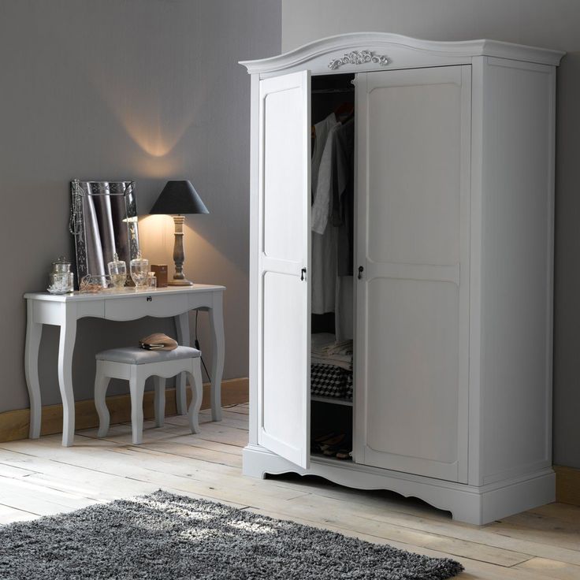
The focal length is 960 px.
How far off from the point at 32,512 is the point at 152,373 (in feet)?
4.50

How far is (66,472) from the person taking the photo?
4449mm

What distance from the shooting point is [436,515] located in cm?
380

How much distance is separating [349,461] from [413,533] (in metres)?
0.62

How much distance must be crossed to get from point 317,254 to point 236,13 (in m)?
2.46

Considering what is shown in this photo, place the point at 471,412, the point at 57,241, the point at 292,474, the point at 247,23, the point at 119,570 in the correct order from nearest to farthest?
the point at 119,570 → the point at 471,412 → the point at 292,474 → the point at 57,241 → the point at 247,23

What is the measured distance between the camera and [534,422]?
3.96 meters

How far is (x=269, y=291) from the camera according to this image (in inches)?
167

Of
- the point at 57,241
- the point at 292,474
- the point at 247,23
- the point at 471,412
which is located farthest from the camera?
the point at 247,23

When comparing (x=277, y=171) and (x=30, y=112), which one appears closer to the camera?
(x=277, y=171)

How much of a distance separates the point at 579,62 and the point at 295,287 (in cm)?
147

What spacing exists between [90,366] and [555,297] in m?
2.74

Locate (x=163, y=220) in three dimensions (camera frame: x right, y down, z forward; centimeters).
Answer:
(-77, -42, 585)

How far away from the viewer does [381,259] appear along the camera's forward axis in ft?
12.9

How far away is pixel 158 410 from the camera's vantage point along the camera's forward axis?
217 inches

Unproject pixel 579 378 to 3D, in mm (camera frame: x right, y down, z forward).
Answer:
(1190, 364, 3949)

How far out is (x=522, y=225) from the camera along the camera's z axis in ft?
12.6

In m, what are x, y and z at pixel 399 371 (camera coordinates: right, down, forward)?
(0.44, 0.33, 3.91)

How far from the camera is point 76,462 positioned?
464 cm

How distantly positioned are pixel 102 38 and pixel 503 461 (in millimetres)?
3286

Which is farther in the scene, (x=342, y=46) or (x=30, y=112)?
(x=30, y=112)

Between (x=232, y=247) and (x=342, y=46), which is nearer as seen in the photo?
(x=342, y=46)

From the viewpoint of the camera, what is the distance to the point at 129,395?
18.6ft
